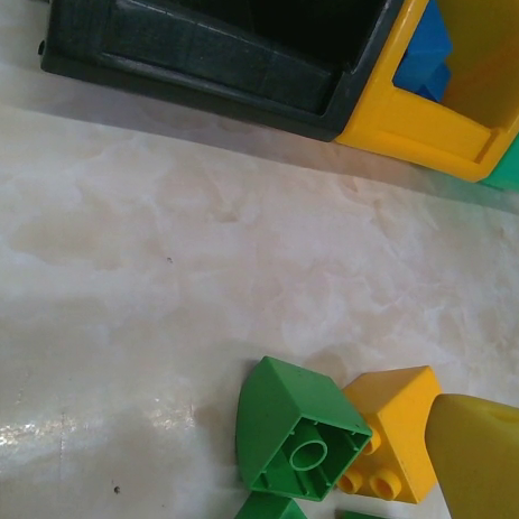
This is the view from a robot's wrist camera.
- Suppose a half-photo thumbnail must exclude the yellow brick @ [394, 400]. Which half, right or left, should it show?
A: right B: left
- B: left
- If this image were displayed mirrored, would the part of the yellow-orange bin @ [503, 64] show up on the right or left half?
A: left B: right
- A: left
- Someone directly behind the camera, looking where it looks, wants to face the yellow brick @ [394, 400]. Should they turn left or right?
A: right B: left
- A: right
